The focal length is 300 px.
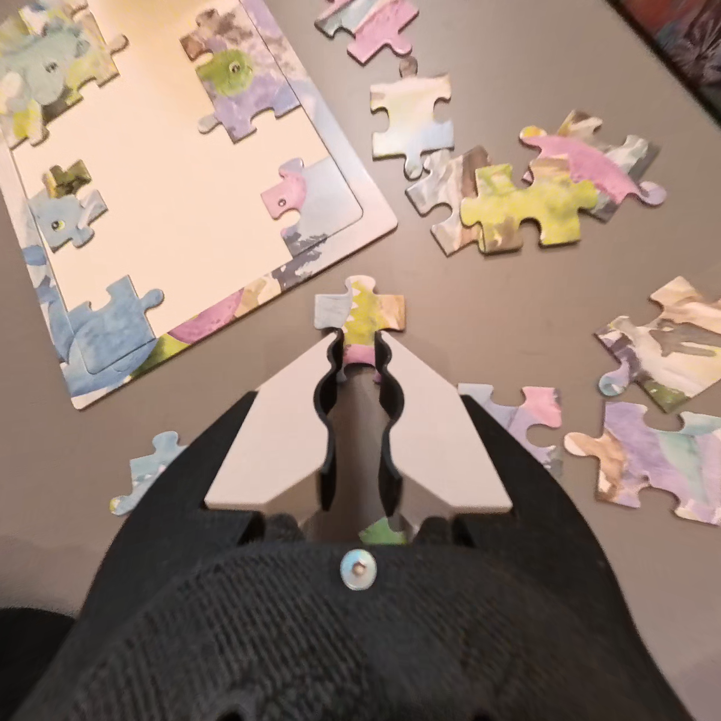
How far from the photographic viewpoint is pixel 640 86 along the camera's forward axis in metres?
0.156

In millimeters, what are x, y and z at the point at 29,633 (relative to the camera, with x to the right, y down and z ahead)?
(-174, 143, 159)

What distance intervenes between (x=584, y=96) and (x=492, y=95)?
4.6 centimetres

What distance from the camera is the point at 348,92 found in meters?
0.179

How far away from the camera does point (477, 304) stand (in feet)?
0.505

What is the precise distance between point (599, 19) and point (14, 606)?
45.4 centimetres

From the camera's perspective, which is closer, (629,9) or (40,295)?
(629,9)

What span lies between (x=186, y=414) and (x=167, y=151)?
0.546 ft

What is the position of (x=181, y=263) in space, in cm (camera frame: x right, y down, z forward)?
(-10.7, -5.8, 18.0)

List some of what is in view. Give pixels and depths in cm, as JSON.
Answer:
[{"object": "grey table", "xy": [487, 320], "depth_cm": 15.2}, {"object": "puzzle tray", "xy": [376, 218], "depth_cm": 16.7}]

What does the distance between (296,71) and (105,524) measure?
28.7 centimetres

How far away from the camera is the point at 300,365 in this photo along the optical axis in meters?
0.106

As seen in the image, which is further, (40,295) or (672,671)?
(40,295)

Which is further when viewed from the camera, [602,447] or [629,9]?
[629,9]

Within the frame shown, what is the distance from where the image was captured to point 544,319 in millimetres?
148

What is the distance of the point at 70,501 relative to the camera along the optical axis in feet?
0.562

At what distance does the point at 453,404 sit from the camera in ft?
0.296

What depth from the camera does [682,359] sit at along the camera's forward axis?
0.137 meters
